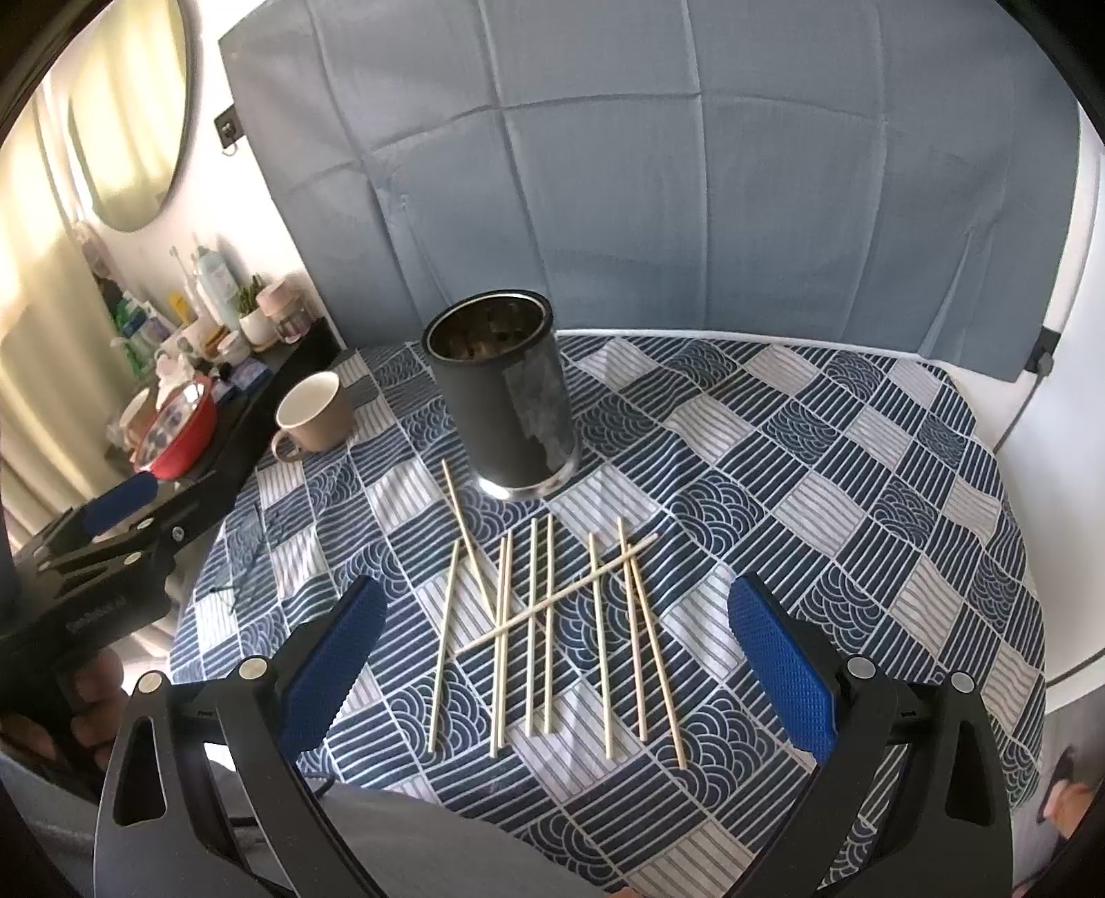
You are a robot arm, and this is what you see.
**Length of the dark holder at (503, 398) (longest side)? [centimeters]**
19.7

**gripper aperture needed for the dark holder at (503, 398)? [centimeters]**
10.0

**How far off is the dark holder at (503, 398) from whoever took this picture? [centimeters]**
32.0

